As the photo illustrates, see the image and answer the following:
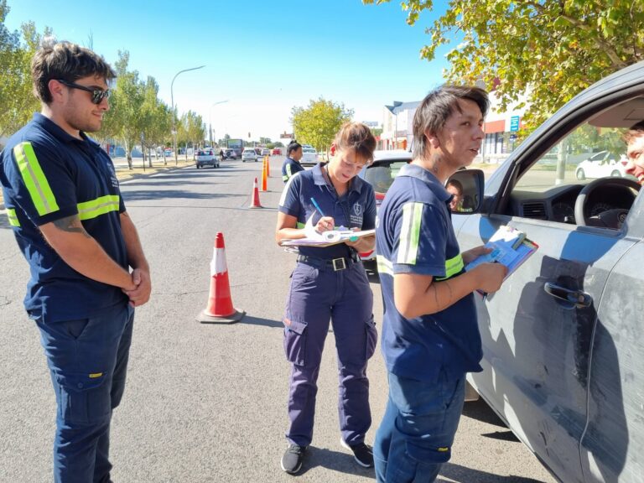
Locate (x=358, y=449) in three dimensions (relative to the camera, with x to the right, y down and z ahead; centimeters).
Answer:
(21, 118, 271)

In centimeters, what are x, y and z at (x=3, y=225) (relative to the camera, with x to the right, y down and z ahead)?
(-705, -36, 1058)

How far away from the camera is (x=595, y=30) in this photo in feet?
16.9

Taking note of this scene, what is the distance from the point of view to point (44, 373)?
3.65 metres

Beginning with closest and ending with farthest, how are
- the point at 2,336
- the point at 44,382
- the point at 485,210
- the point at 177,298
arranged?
the point at 485,210 → the point at 44,382 → the point at 2,336 → the point at 177,298

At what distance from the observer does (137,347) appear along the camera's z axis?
13.7ft

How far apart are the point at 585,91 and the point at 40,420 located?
3.53 metres

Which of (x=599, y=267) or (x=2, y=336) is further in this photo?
(x=2, y=336)

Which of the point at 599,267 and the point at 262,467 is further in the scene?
the point at 262,467

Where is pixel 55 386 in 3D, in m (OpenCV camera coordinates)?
(-1.08, 0.59, 1.94)

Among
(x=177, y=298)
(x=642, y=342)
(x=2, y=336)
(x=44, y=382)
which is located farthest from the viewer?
(x=177, y=298)

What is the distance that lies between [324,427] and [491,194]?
1758 mm

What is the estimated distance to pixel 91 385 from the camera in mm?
1930

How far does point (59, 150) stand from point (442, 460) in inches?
73.0

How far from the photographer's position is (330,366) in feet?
12.9

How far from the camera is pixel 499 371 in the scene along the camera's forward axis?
2.18 meters

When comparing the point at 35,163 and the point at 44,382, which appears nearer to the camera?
the point at 35,163

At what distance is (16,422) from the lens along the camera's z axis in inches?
117

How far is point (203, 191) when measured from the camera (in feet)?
64.4

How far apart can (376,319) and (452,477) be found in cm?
255

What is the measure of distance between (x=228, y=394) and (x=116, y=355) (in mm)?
1386

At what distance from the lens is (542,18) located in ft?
18.9

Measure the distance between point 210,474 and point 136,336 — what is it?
2185mm
